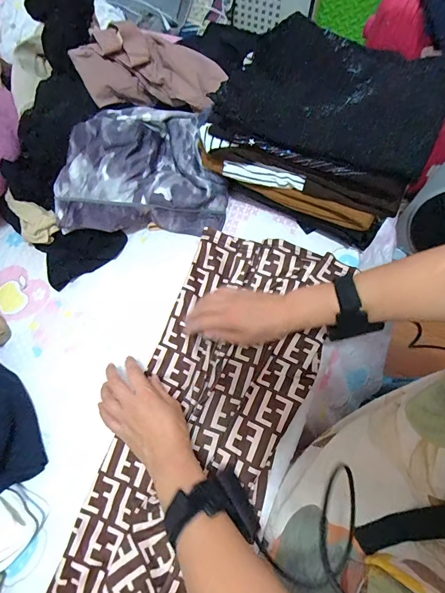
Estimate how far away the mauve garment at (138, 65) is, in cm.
58.6
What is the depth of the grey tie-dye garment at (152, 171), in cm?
56.5
